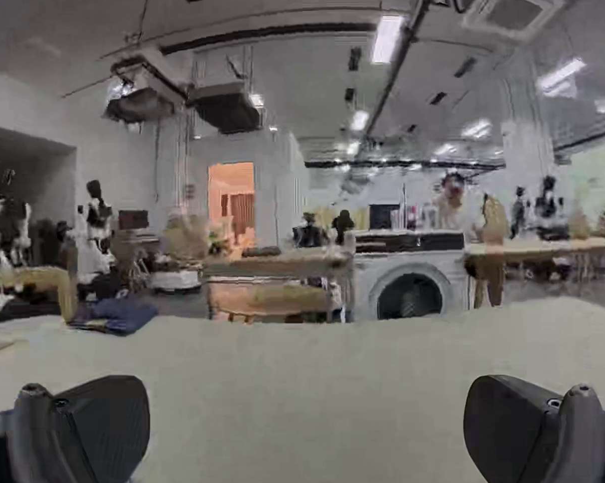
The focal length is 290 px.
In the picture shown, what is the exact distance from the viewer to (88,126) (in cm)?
390.2

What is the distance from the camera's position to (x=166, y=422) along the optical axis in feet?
1.239

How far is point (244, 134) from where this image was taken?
624.1cm

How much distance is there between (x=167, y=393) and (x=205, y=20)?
4694mm

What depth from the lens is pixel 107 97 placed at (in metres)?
4.378

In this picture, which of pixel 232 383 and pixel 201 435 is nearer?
pixel 201 435

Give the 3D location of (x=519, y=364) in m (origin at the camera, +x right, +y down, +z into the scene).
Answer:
(0.489, 0.278, 0.485)

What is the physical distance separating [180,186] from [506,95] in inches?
306.60

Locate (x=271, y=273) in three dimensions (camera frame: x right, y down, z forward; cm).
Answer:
(-16.3, 16.9, 150.1)

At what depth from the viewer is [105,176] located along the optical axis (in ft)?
14.344

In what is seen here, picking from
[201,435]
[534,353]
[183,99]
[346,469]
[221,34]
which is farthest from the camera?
[183,99]

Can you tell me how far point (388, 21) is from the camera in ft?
9.021

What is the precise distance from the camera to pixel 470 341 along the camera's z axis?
2.161ft

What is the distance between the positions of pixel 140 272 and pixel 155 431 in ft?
14.090

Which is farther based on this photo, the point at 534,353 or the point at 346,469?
the point at 534,353

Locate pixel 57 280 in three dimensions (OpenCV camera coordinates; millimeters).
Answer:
(-1369, 221, 1206)

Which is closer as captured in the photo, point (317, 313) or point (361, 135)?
point (317, 313)

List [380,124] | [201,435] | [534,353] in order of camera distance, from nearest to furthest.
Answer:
[201,435]
[534,353]
[380,124]

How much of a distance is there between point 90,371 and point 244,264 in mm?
1035

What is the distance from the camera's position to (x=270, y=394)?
0.496 metres

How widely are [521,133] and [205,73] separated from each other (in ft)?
23.832

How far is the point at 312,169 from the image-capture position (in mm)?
7074

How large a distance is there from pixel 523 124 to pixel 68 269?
9.296 m
